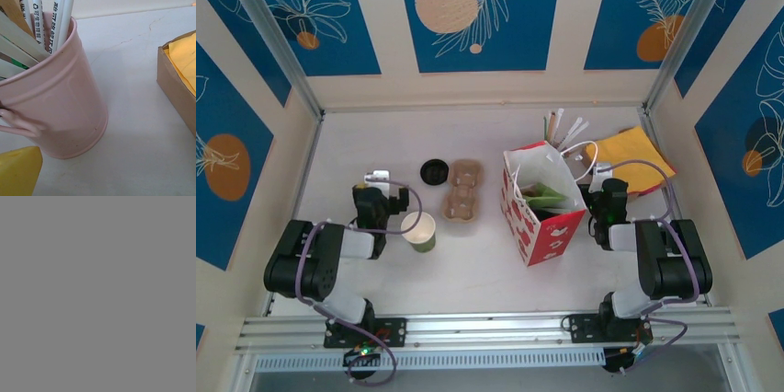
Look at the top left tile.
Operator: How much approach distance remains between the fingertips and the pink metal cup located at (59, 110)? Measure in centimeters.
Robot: That'd be 3.6 centimeters.
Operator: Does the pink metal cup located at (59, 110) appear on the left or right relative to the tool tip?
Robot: The pink metal cup located at (59, 110)? left.
